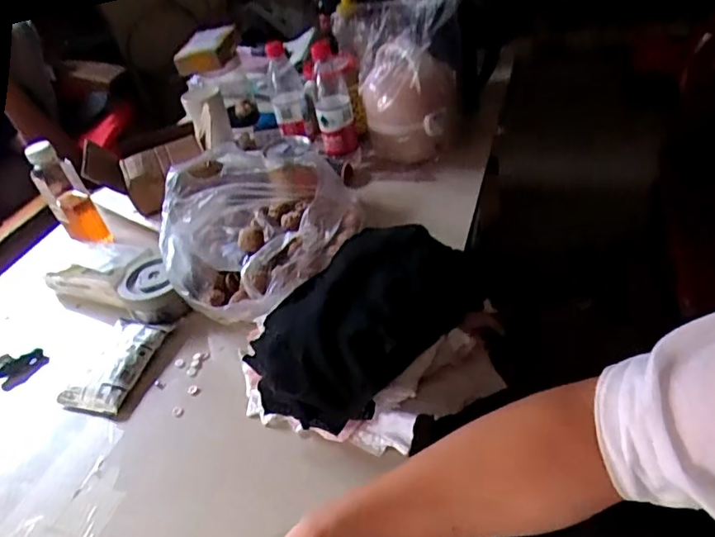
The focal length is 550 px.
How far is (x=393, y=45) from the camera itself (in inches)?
32.87

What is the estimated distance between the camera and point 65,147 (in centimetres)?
124.4

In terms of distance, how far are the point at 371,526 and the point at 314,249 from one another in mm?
418

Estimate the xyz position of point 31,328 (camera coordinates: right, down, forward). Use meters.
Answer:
(-0.474, 0.087, 0.793)

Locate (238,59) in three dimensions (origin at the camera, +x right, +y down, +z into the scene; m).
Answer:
(-0.247, -0.431, 1.129)

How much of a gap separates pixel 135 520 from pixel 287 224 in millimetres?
451

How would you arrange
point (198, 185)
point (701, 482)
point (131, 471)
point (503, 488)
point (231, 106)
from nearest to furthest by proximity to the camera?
point (701, 482) → point (503, 488) → point (131, 471) → point (198, 185) → point (231, 106)

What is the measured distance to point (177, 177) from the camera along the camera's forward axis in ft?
2.401

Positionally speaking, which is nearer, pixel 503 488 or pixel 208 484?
pixel 503 488

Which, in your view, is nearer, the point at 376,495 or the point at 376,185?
the point at 376,495

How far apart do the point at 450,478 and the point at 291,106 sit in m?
0.736

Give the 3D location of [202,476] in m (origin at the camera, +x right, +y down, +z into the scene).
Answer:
(-0.161, 0.216, 0.568)

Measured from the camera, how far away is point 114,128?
1511mm

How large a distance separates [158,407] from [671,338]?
0.543m

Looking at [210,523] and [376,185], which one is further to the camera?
[376,185]

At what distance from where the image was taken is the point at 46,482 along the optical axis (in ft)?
1.958

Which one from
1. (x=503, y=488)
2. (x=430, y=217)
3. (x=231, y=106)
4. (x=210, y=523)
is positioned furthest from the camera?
(x=231, y=106)

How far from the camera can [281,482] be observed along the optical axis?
1.794 feet

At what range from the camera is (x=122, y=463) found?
23.39 inches

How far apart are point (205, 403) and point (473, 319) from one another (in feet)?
1.079

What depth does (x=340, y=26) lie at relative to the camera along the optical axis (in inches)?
34.98

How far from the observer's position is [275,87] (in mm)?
974

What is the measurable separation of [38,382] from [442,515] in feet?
1.923
